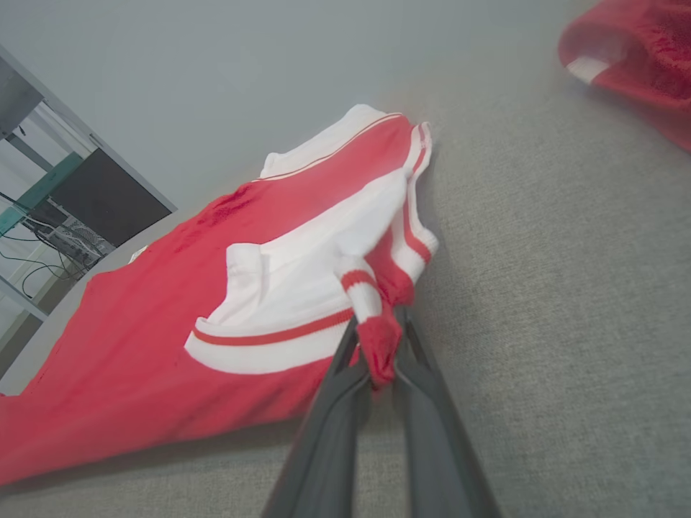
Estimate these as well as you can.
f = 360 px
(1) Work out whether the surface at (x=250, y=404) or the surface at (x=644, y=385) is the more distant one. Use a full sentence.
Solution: Of the surface at (x=250, y=404) and the surface at (x=644, y=385), the one farther from the camera is the surface at (x=250, y=404).
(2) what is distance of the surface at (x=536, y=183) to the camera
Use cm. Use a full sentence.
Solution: From where the picture was taken, the surface at (x=536, y=183) is about 16.1 centimeters away.
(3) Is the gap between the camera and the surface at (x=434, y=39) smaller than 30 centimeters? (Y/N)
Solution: N
